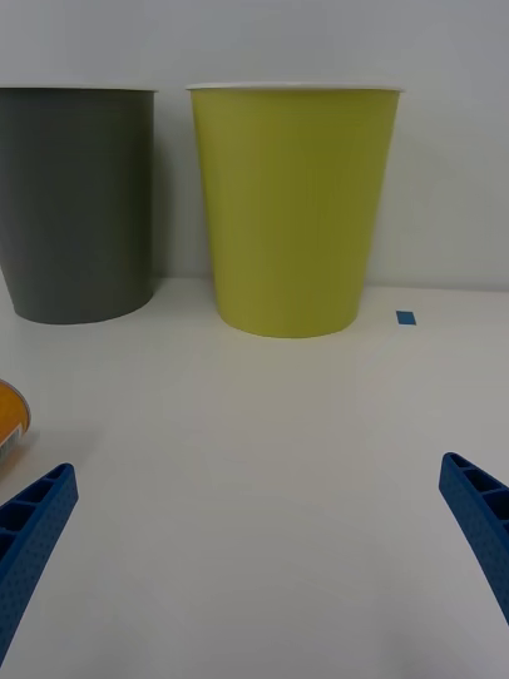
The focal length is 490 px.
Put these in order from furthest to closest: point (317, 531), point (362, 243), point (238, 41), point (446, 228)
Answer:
point (446, 228) > point (238, 41) > point (362, 243) > point (317, 531)

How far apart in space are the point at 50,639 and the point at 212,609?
0.233 ft

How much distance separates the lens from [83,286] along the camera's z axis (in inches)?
19.96

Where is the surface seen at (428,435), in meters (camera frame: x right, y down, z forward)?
(0.124, 0.068, 0.350)

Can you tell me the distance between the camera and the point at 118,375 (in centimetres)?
42.7

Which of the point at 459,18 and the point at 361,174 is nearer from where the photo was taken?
the point at 361,174

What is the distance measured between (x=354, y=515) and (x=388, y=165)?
1.416ft

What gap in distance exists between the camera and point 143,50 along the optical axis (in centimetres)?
54.1

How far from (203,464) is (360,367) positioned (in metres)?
0.183

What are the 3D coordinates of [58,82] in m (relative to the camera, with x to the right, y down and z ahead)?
(-0.229, -0.300, 0.565)

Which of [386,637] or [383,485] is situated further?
[383,485]

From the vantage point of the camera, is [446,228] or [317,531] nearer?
[317,531]

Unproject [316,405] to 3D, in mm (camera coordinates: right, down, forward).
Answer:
(49, 51, 385)

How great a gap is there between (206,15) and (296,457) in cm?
47.4

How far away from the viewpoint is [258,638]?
0.711 ft

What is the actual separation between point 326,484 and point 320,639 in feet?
0.326

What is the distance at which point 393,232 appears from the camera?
1.997ft

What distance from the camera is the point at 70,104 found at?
41.7 cm

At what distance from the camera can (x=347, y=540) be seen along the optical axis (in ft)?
0.871

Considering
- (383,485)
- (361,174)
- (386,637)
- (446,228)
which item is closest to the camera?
(386,637)

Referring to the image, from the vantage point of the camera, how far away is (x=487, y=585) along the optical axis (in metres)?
0.240

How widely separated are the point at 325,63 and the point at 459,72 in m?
0.144

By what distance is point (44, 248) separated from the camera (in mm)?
480
